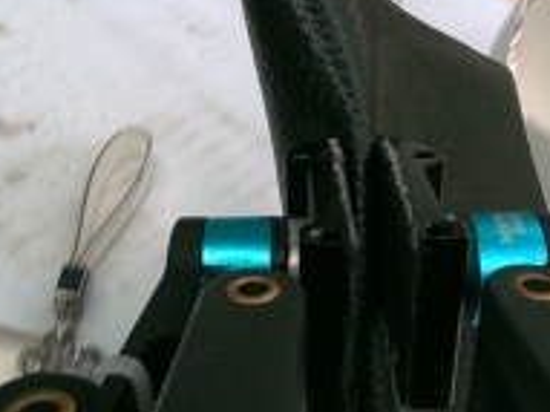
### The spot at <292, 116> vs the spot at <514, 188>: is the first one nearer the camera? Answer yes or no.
Yes

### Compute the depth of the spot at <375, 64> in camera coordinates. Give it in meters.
About 0.141 meters

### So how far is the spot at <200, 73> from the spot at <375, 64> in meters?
About 0.201 meters

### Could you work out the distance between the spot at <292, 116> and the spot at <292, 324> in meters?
About 0.064 meters

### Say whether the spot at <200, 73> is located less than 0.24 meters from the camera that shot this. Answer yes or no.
No

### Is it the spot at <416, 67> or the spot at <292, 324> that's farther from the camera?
The spot at <416, 67>

